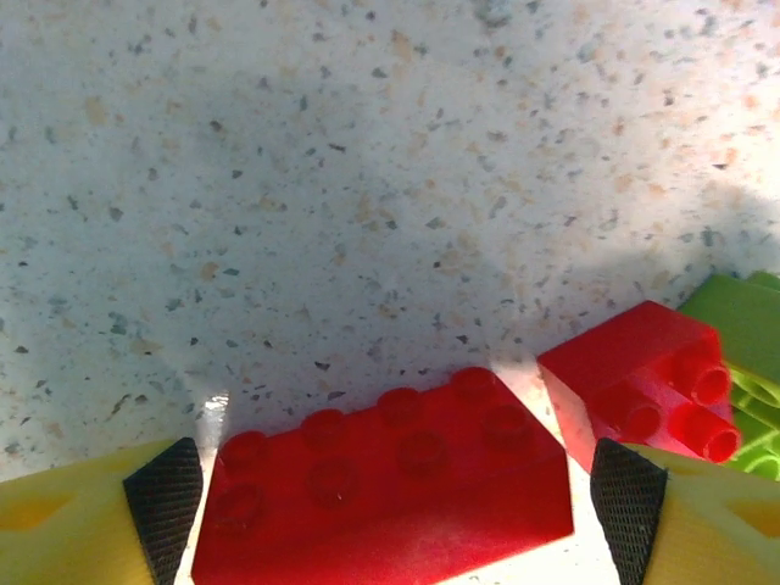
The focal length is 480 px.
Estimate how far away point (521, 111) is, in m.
0.09
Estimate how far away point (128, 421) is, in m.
0.09
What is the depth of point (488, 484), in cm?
8.2
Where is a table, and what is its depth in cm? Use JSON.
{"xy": [366, 183], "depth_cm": 9.1}
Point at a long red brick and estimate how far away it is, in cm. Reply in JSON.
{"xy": [390, 469], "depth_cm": 8.6}
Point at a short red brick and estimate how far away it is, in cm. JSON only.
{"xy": [646, 378], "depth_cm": 9.5}
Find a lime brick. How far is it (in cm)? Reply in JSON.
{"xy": [731, 329], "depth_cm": 10.2}
